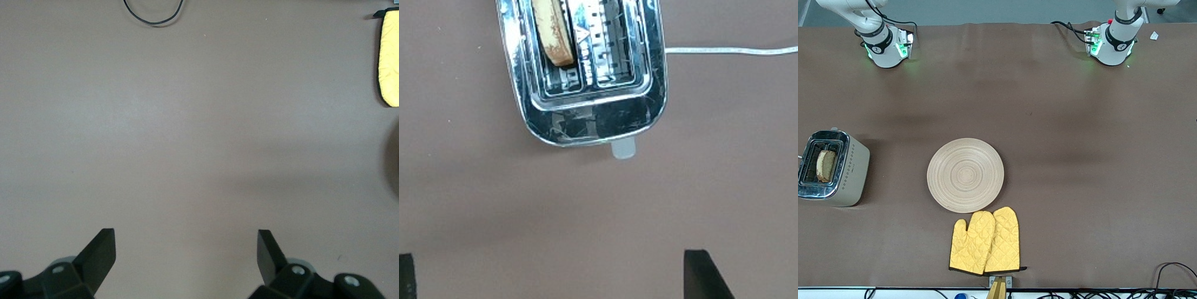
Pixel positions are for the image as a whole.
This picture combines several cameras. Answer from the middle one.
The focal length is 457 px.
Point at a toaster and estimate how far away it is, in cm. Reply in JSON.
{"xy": [579, 16], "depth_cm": 44.2}
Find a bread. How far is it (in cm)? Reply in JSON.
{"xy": [550, 24], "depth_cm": 42.2}
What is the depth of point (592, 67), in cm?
44.7
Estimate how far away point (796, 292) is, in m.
0.655
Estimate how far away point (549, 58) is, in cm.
46.1
